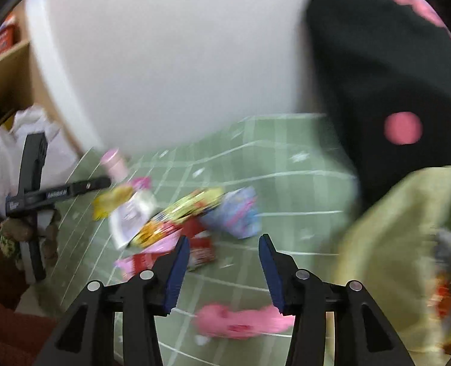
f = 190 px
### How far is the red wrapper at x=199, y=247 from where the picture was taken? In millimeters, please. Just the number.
203

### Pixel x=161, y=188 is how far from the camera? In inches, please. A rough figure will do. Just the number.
13

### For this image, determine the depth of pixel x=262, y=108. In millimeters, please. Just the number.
280

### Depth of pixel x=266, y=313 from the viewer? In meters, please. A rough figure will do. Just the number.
0.13

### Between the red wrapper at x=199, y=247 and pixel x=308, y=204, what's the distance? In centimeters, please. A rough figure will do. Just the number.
13

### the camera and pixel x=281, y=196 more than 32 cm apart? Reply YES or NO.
NO

